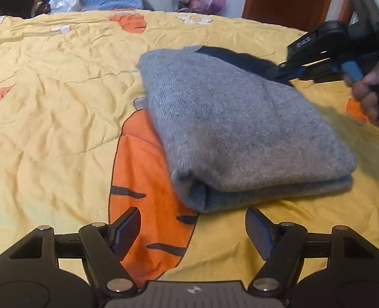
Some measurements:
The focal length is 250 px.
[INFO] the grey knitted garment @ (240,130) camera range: 8.5 in
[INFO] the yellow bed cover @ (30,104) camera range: 9.9 in
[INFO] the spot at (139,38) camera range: 17.6 in
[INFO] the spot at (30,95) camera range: 10.3 in
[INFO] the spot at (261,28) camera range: 25.5 in
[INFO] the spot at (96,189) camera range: 7.5 in
